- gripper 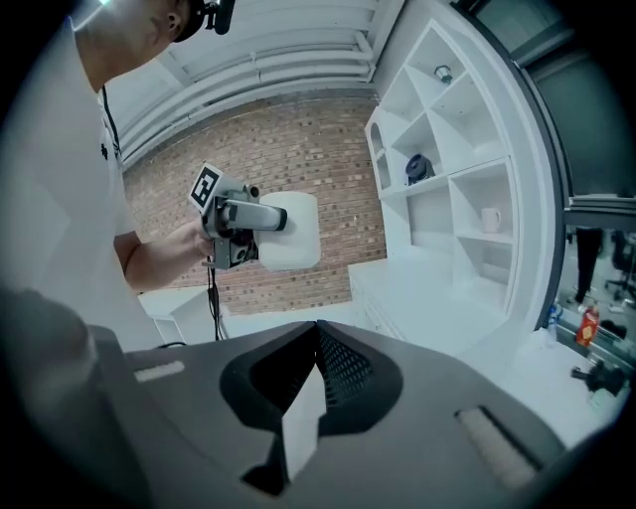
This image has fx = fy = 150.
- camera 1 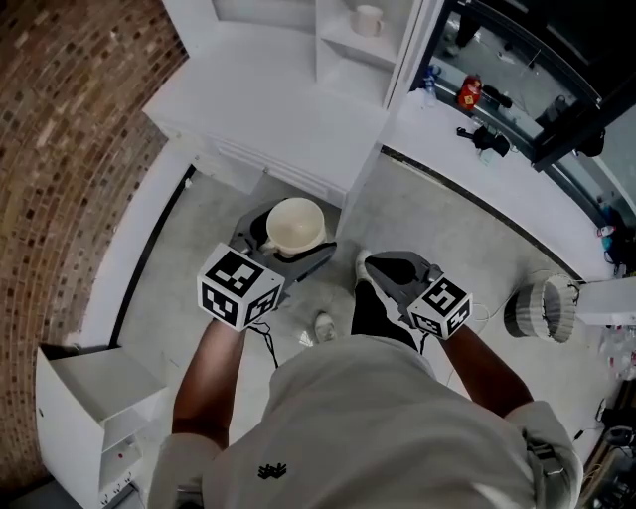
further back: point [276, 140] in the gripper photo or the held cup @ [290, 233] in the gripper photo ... point [276, 140] in the gripper photo
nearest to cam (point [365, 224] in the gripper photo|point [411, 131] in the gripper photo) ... point [411, 131] in the gripper photo
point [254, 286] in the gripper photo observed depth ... 138cm
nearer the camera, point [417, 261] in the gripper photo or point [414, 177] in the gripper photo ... point [414, 177] in the gripper photo
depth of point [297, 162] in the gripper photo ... 124cm
